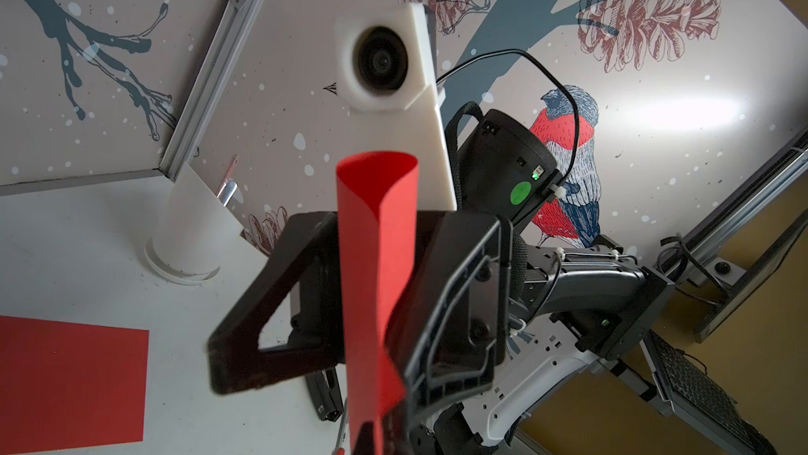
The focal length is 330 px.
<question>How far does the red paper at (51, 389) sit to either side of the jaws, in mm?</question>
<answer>left: 346</answer>
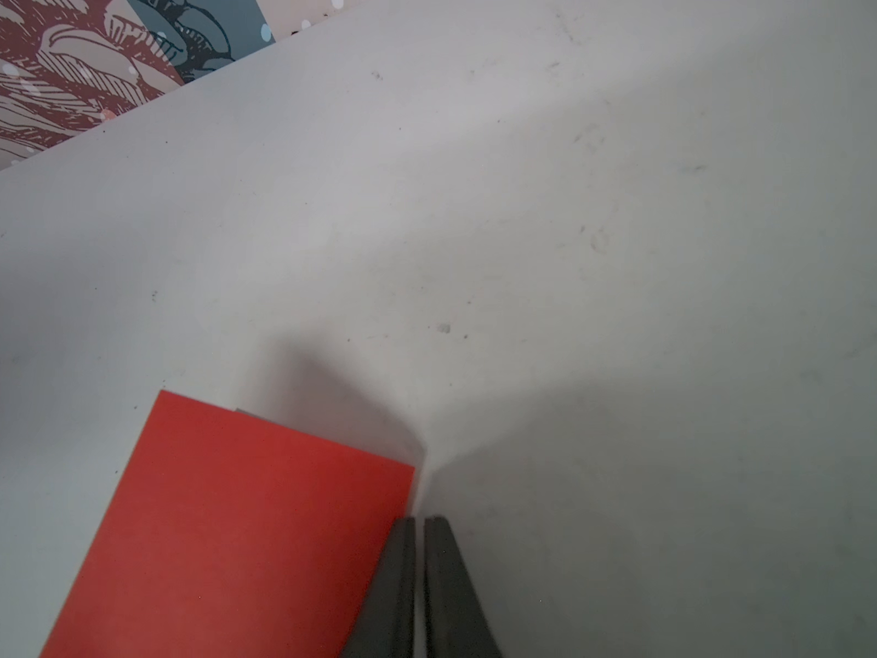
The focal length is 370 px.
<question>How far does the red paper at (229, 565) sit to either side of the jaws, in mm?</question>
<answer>left: 43</answer>
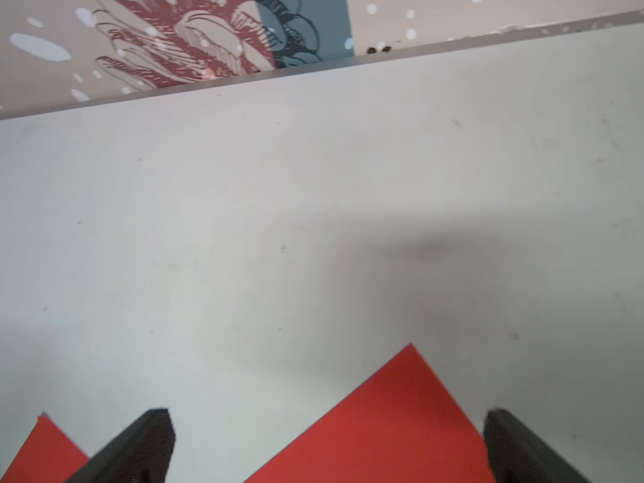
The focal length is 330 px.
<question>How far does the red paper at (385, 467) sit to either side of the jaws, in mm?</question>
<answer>right: 30</answer>
